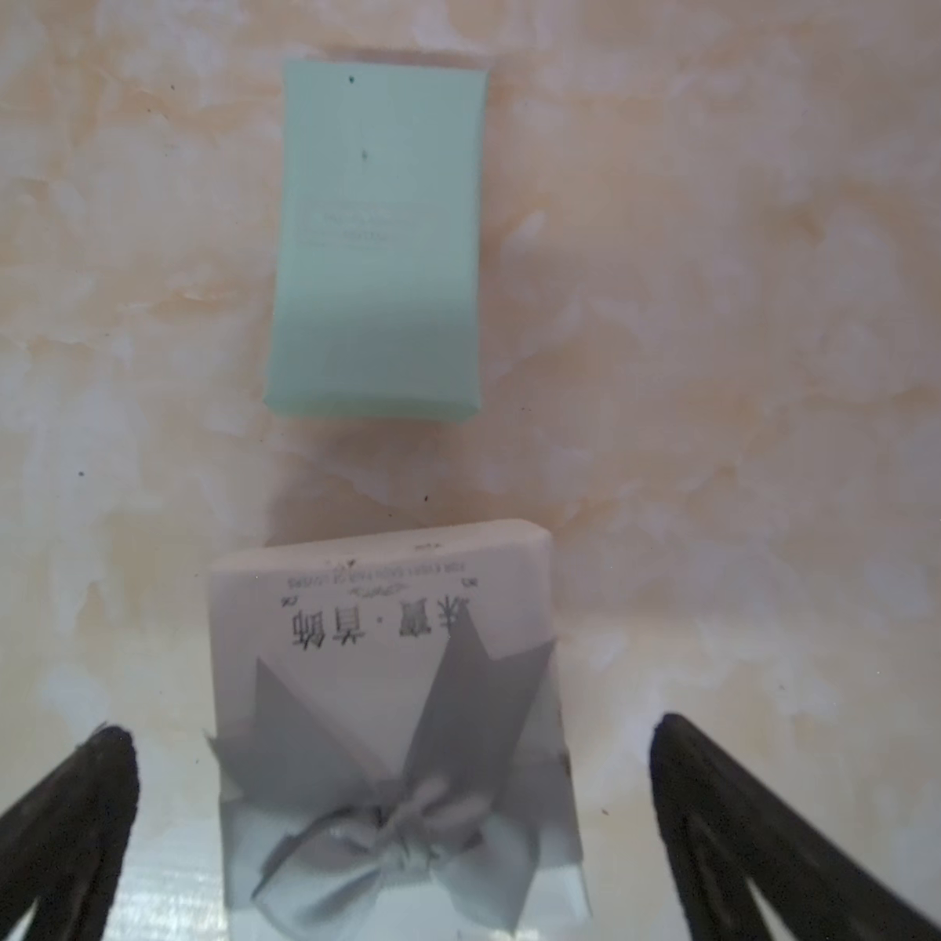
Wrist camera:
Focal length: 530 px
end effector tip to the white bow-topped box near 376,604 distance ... 26 millimeters.
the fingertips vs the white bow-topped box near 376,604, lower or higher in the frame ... Lower.
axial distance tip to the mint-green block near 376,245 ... 68 millimeters.
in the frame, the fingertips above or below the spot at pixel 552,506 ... Below.
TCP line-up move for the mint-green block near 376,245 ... Left 5 millimeters; up 73 millimeters.
